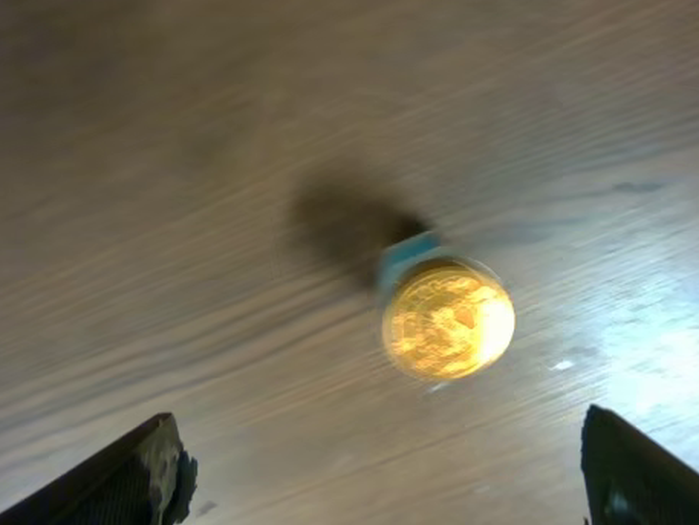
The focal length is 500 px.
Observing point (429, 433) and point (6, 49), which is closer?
point (6, 49)

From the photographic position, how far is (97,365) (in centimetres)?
22.2

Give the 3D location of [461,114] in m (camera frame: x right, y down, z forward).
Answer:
(0.043, -0.057, 0.190)

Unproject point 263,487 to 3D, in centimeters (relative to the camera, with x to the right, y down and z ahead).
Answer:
(-4.1, 10.8, 23.8)

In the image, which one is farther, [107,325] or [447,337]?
[107,325]

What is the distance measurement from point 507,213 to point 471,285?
0.06m

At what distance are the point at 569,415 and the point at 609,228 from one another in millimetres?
88

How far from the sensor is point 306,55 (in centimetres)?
18.5

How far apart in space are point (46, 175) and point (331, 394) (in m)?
0.15

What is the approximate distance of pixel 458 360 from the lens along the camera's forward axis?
0.16 m

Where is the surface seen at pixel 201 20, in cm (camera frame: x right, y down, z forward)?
(-5.4, -8.9, 18.2)

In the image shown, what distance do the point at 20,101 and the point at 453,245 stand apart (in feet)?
0.58

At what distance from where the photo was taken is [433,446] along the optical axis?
0.23 metres

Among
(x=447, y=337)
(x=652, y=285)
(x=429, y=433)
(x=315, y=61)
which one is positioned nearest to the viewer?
(x=447, y=337)

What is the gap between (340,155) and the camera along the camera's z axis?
7.68 inches

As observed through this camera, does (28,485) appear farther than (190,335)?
Yes

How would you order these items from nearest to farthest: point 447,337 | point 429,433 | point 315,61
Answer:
point 447,337 < point 315,61 < point 429,433

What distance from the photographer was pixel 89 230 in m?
0.20

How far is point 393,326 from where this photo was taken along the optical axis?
6.18 inches

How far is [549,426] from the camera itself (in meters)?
0.23

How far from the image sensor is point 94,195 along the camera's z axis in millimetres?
201

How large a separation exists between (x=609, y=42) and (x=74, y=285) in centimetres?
23.5

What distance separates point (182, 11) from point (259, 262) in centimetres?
9.8
